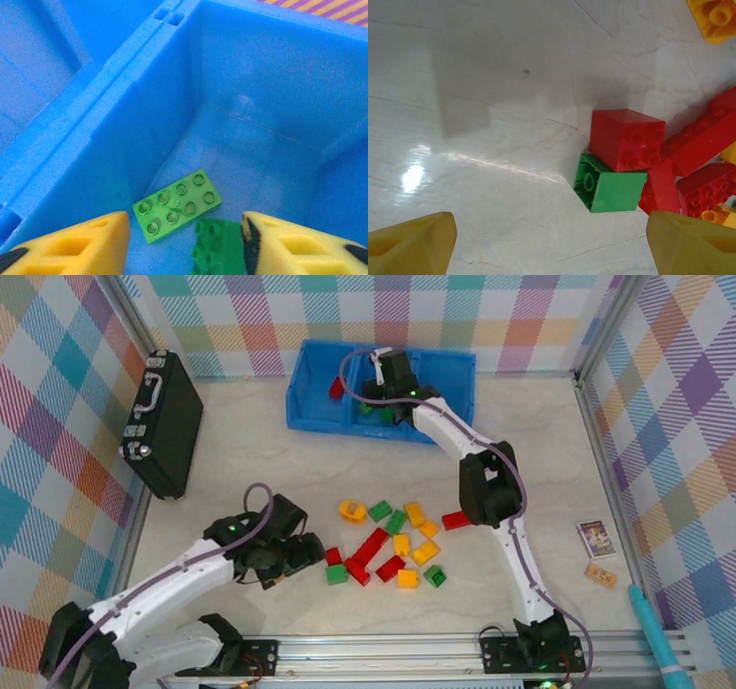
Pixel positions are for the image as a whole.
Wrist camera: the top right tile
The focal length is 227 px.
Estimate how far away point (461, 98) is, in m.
0.14
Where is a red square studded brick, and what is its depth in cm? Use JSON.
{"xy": [627, 139], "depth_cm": 13.3}
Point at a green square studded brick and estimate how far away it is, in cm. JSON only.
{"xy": [609, 186], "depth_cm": 15.1}
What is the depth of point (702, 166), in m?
0.22
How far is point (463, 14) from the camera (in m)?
0.12
